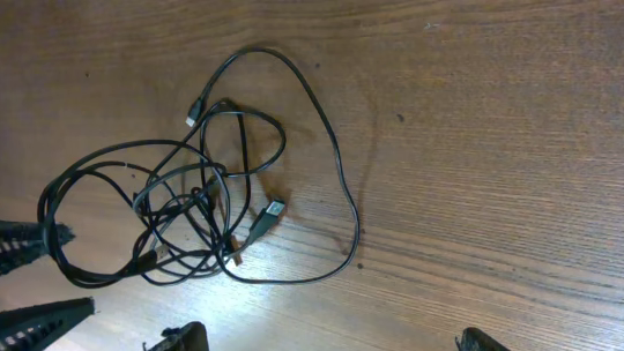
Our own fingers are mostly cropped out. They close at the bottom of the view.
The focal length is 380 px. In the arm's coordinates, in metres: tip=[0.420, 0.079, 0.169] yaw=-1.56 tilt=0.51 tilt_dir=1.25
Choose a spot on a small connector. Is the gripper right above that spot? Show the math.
Small connector: at (197, 109)
Going straight down, the gripper lands at: (464, 198)
Offset right in the picture ≈ -0.233 m
Offset up in the picture ≈ 0.055 m
Picture right, in the arm's axes = (cos(yaw), sin(yaw)) = (cos(-1.56), sin(-1.56)) = (0.011, -1.000)
Picture up, in the arm's axes = (-sin(yaw), cos(yaw)) = (1.000, 0.011)
Move = offset right · picture right + offset up · picture up = -0.233 · (0.011, -1.000) + 0.055 · (1.000, 0.011) = (0.052, 0.234) m
New position = tip + move = (0.420, 0.079) + (0.052, 0.234) = (0.472, 0.313) m
Distance to move = √(0.052² + 0.234²) = 0.240 m
Lined up (within 0.02 m)? 0.240 ≥ 0.02, so no
